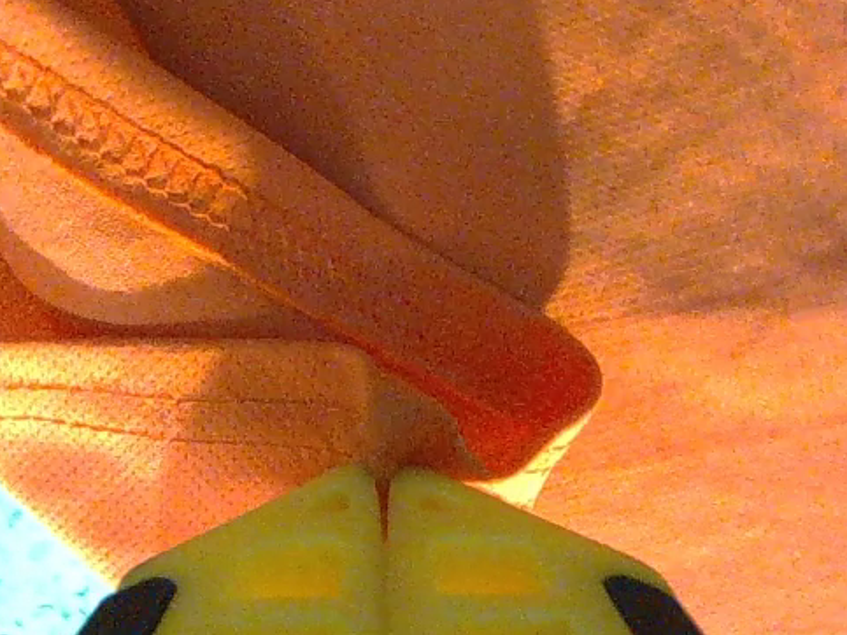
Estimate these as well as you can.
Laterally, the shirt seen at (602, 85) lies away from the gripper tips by 33 mm right.
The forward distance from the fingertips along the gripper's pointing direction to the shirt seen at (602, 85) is 37 mm.
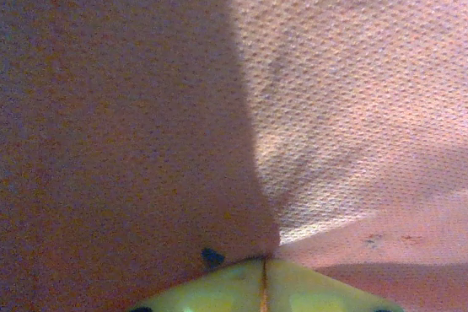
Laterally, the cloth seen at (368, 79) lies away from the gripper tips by 24 mm right.
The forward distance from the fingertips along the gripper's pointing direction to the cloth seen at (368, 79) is 9 mm.
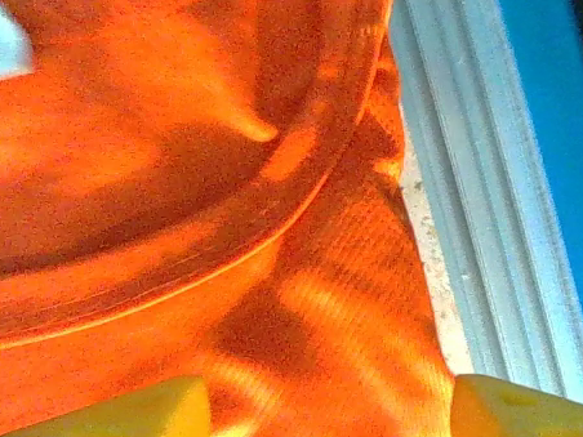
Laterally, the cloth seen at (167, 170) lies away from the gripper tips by 37 mm left.
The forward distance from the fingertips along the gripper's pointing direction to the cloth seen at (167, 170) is 40 mm.
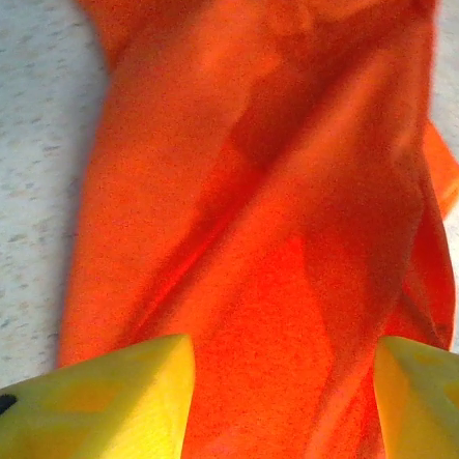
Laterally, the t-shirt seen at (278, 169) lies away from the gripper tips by 4 mm left.
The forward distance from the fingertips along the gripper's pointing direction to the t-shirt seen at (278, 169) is 157 mm.
